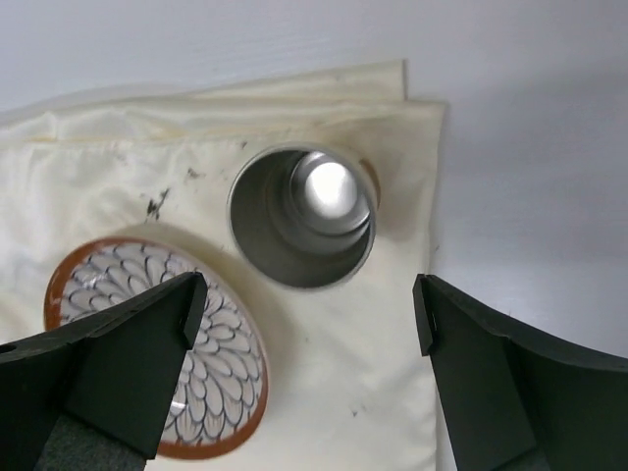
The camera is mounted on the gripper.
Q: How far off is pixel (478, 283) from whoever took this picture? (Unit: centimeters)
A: 26.2
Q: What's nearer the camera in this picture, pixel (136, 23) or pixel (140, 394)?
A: pixel (140, 394)
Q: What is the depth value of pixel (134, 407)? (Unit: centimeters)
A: 10.1
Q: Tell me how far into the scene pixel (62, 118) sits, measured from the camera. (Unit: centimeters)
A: 28.9
